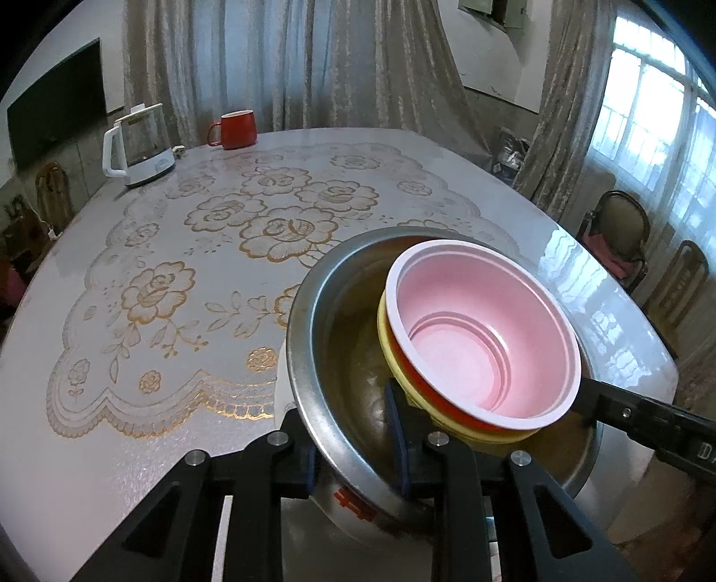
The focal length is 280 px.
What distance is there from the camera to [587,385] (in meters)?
0.11

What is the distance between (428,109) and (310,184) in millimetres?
1607

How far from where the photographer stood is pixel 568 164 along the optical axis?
4.863ft

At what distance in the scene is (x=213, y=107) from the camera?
1.14 meters

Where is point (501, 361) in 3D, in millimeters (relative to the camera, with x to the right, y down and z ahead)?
(94, 31, 158)

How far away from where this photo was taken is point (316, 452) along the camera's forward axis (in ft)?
0.26

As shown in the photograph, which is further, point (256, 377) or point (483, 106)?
point (483, 106)

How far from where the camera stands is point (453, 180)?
0.45 metres

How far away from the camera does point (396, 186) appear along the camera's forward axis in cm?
40.1

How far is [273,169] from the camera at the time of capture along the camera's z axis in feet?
1.38

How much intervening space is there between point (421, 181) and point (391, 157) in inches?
5.34

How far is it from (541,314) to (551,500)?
12.8 cm

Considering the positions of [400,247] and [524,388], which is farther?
[400,247]

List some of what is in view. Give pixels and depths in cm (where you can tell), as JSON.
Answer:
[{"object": "pink bowl", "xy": [481, 331], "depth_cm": 17.0}, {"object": "steel bowl", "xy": [340, 340], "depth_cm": 13.4}, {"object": "tabletop", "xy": [134, 448]}]

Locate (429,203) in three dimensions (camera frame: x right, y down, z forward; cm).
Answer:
(10.8, -16.0, 37.1)

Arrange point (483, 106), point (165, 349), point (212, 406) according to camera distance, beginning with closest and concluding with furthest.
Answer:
point (212, 406) → point (165, 349) → point (483, 106)

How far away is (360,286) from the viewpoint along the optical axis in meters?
0.15

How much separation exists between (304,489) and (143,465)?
146mm
